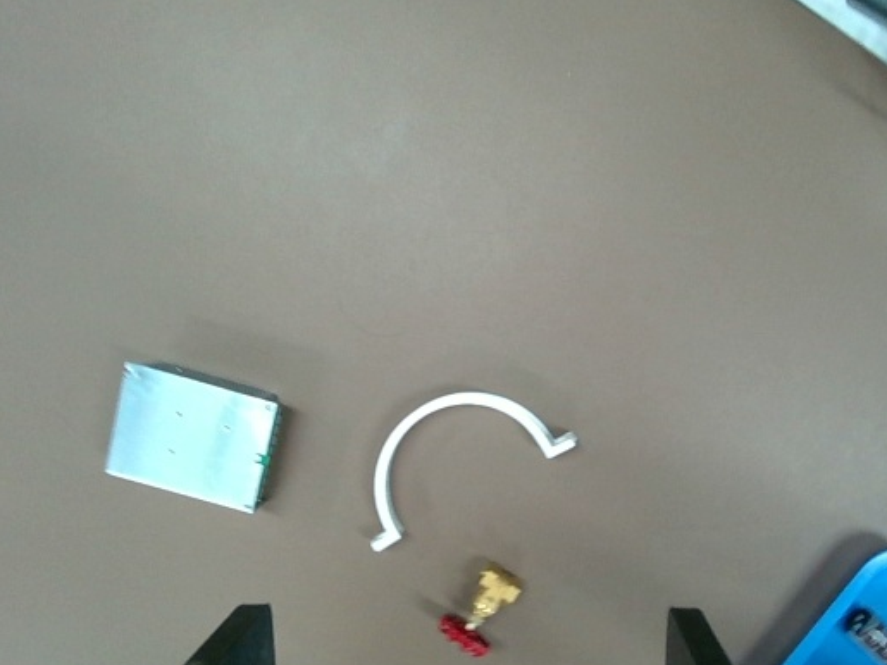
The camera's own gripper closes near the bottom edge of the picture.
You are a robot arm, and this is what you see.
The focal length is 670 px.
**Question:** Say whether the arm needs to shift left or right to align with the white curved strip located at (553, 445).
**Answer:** right

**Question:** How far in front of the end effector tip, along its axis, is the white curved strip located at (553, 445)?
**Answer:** around 40.8 cm

